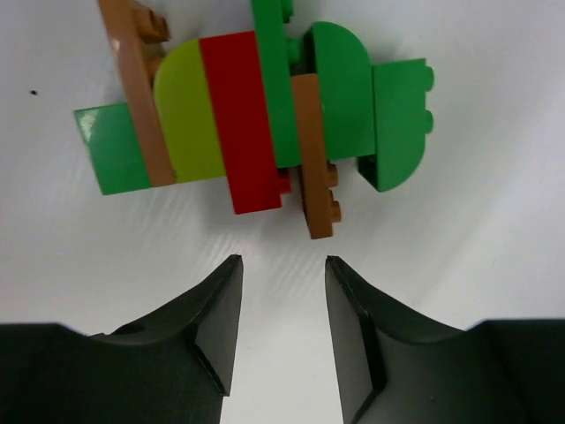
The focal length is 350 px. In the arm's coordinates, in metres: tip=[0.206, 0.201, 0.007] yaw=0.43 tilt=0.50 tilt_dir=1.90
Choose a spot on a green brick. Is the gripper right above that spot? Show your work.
Green brick: pixel (113, 161)
Going straight down, the gripper lands at: (279, 240)
Error right in the image: about -0.061 m
Error up in the image: about 0.048 m
Image right, in the arm's axes = (cos(yaw), sin(yaw)) = (cos(0.43), sin(0.43)) = (0.909, 0.417)
Image up, in the arm's axes = (-sin(yaw), cos(yaw)) = (-0.417, 0.909)
Move = error right * image right + error up * image up = -0.061 * (0.909, 0.417) + 0.048 * (-0.417, 0.909) = (-0.075, 0.018) m
New position = tip + move = (0.206, 0.201) + (-0.075, 0.018) = (0.131, 0.219) m
Distance to move = sqrt((-0.075)^2 + 0.018^2) = 0.077 m
Lined up (within 0.02 m)? 0.077 >= 0.02, so no
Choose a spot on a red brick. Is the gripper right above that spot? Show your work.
Red brick: pixel (243, 123)
Going straight down, the gripper lands at: (279, 240)
Error right in the image: about -0.014 m
Error up in the image: about 0.060 m
Image right, in the arm's axes = (cos(yaw), sin(yaw)) = (cos(0.43), sin(0.43)) = (0.909, 0.417)
Image up, in the arm's axes = (-sin(yaw), cos(yaw)) = (-0.417, 0.909)
Move = error right * image right + error up * image up = -0.014 * (0.909, 0.417) + 0.060 * (-0.417, 0.909) = (-0.038, 0.049) m
New position = tip + move = (0.206, 0.201) + (-0.038, 0.049) = (0.168, 0.250) m
Distance to move = sqrt((-0.038)^2 + 0.049^2) = 0.062 m
Lined up (within 0.02 m)? 0.062 >= 0.02, so no
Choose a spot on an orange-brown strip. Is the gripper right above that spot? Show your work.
Orange-brown strip: pixel (137, 87)
Going straight down, the gripper lands at: (279, 240)
Error right in the image: about -0.049 m
Error up in the image: about 0.072 m
Image right, in the arm's axes = (cos(yaw), sin(yaw)) = (cos(0.43), sin(0.43)) = (0.909, 0.417)
Image up, in the arm's axes = (-sin(yaw), cos(yaw)) = (-0.417, 0.909)
Move = error right * image right + error up * image up = -0.049 * (0.909, 0.417) + 0.072 * (-0.417, 0.909) = (-0.075, 0.045) m
New position = tip + move = (0.206, 0.201) + (-0.075, 0.045) = (0.131, 0.246) m
Distance to move = sqrt((-0.075)^2 + 0.045^2) = 0.087 m
Lined up (within 0.02 m)? 0.087 >= 0.02, so no
